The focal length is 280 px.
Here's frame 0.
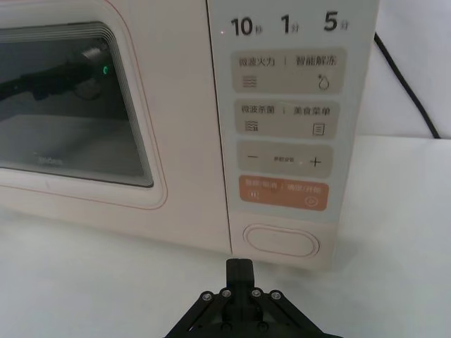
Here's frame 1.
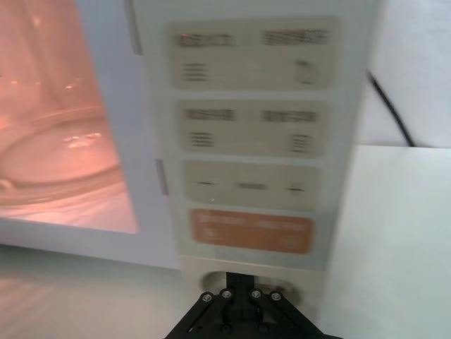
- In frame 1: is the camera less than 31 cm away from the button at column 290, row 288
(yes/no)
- Yes.
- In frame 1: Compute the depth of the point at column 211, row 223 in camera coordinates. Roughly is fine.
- 14 cm.
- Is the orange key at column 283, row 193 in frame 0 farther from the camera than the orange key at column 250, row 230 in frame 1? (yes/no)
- Yes.
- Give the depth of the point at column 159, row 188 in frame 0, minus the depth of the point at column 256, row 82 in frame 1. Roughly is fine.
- 13 cm.
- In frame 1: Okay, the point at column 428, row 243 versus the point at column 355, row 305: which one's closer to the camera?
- The point at column 355, row 305.
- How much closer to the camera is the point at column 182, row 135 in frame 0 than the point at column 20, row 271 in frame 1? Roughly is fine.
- 5 cm.
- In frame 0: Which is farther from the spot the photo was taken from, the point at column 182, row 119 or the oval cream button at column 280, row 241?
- The oval cream button at column 280, row 241.
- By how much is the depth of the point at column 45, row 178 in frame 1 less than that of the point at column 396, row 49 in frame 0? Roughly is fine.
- 11 cm.
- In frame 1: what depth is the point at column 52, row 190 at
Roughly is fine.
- 25 cm.
